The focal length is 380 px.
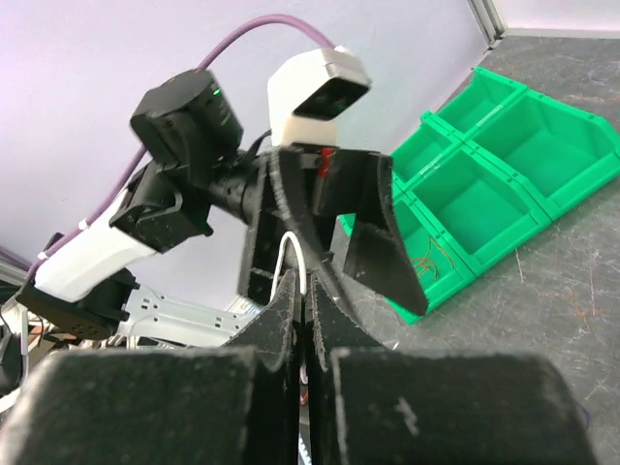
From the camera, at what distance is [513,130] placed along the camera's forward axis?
602 millimetres

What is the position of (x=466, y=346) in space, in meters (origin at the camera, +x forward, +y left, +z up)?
(0.515, -0.216, -0.155)

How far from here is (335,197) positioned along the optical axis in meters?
0.274

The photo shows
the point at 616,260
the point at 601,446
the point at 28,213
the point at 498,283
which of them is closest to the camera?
the point at 601,446

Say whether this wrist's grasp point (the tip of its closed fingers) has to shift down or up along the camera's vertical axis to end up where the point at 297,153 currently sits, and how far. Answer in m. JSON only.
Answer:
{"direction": "up", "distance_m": 0.064}

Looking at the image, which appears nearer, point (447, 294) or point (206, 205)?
point (206, 205)

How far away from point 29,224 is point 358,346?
81.6 centimetres

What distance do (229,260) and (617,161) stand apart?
72.3 cm

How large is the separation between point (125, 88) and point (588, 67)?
0.781 metres

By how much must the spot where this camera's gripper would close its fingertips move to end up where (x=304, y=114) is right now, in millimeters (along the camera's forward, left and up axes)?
(99, 0, 96)

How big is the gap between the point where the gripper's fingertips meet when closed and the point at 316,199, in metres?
0.123

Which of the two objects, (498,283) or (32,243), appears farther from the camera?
(32,243)

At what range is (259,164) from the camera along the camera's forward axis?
0.290 metres

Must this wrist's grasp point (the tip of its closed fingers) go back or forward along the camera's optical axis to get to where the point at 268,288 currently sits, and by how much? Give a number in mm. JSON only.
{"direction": "forward", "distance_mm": 91}

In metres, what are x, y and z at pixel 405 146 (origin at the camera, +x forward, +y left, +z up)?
(0.762, -0.195, 0.174)

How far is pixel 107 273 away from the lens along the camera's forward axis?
16.12 inches

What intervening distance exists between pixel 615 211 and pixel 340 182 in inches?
16.65

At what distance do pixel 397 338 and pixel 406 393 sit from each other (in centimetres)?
59.4

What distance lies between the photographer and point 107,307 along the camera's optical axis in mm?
484

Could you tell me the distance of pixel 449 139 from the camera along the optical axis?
2.034 feet

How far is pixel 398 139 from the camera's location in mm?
901

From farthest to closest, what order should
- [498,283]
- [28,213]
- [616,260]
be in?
1. [28,213]
2. [498,283]
3. [616,260]

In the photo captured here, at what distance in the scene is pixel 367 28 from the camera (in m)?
0.754

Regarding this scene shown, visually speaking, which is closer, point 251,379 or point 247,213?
point 251,379

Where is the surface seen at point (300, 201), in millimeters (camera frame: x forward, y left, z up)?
(220, 4, 19)

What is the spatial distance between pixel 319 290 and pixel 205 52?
0.673m

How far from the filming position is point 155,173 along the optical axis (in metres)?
0.328
